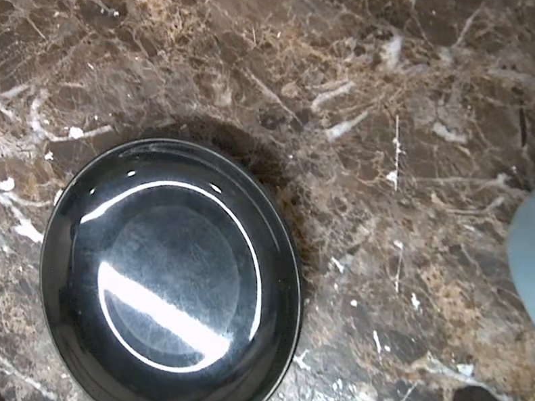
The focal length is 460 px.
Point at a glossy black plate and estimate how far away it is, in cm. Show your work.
Pixel: (171, 262)
Edges: (42, 288), (300, 288)
Size in pixels = 300 - 42 = 258 px
Physical size: about 14.7 cm
Distance = focal length * physical size / size in pixels = 460 * 14.7 / 258 = 26.2 cm
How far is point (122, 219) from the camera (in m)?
0.26
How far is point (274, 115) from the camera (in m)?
0.24
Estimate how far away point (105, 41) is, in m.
0.27
